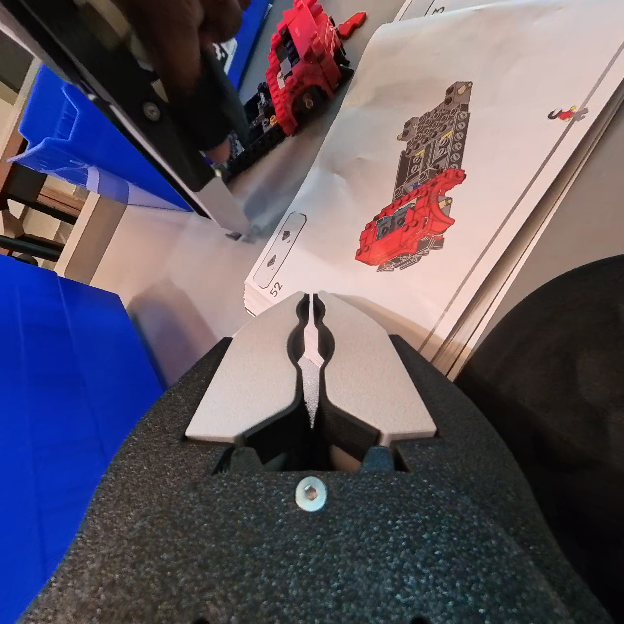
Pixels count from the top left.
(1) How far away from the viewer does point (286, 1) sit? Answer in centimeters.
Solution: about 24.2cm
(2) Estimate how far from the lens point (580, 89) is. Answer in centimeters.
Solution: about 9.6cm
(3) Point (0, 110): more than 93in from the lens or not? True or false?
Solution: true
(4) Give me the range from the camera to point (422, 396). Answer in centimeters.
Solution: about 7.3cm
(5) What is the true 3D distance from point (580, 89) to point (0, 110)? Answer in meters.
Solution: about 6.108m
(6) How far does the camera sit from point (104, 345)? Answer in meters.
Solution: about 0.196m
